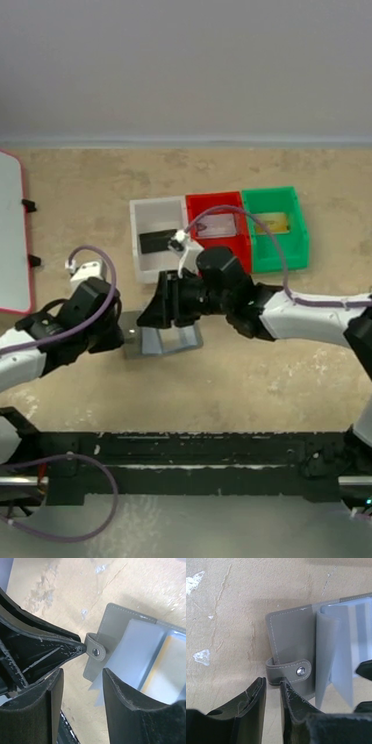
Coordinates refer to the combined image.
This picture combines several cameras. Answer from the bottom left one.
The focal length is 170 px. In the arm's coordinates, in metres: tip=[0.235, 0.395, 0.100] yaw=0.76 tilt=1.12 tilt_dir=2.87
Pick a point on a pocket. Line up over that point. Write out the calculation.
Pocket: pixel (184, 662)
Spot straight below the gripper: (134, 665)
Error right in the picture: about 0.059 m
Error up in the picture: about 0.006 m
Picture right, in the arm's axes = (cos(yaw), sin(yaw)) = (cos(0.76), sin(0.76)) = (0.725, 0.689)
Picture up, in the arm's axes = (-sin(yaw), cos(yaw)) = (-0.689, 0.725)
Move = error right * picture right + error up * picture up = 0.059 * (0.725, 0.689) + 0.006 * (-0.689, 0.725) = (0.039, 0.045) m
New position = tip + move = (0.235, 0.395) + (0.039, 0.045) = (0.274, 0.440) m
Length of the move = sqrt(0.039^2 + 0.045^2) = 0.060 m
Lined up to begin with (within 0.02 m)? 0.060 >= 0.02, so no
